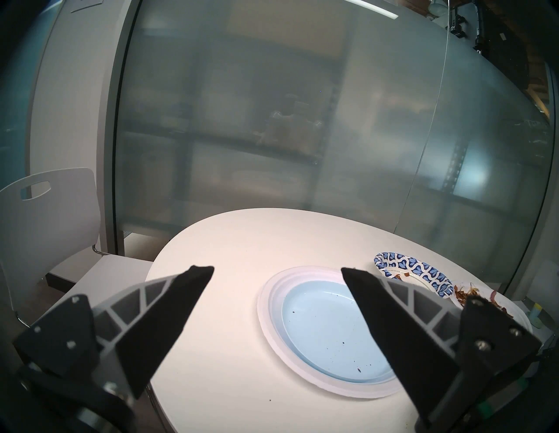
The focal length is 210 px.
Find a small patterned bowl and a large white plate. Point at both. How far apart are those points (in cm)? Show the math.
Small patterned bowl: pixel (393, 263), depth ≈ 51.8 cm
Large white plate: pixel (311, 319), depth ≈ 30.8 cm
Offset in the image plane ≈ 24.3 cm
Depth offset = 51.8 - 30.8 = 21.0 cm
Straight-line distance = sqrt(offset in the image plane^2 + depth offset^2) = sqrt(24.3^2 + 21.0^2) = 32.1 cm
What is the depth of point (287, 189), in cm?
94.0
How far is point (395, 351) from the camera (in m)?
0.068
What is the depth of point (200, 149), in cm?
86.3
